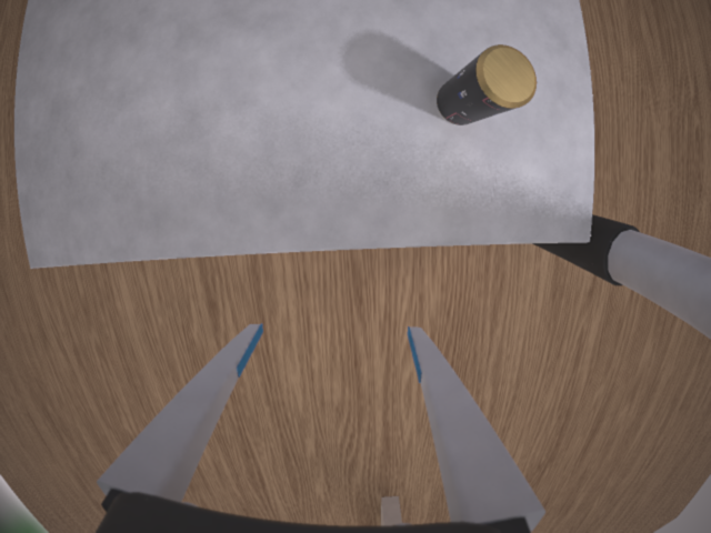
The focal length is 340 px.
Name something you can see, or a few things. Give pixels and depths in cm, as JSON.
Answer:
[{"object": "can", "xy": [488, 86], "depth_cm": 21.2}]

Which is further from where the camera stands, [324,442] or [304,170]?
[324,442]

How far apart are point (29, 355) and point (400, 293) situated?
213.4 centimetres

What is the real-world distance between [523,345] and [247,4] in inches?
56.12

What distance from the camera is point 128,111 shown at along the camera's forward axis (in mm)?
328

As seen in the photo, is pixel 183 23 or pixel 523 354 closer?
pixel 183 23

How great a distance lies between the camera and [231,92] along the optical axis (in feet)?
1.083

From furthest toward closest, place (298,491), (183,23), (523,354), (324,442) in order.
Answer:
(298,491) → (324,442) → (523,354) → (183,23)

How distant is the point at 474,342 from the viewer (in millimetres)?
1256

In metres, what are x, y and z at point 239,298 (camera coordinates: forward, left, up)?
(1.189, 0.425, -0.116)

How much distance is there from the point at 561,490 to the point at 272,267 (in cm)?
228.7

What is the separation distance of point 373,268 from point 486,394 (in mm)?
772

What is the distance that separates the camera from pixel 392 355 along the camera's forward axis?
1.264 metres

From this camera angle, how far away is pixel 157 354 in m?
1.262

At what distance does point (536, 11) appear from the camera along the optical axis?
29.8 centimetres

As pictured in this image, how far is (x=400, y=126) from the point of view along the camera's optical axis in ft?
1.133

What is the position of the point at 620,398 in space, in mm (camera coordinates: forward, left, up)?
(1401, -1497, -744)

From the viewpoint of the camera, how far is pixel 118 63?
1.010ft
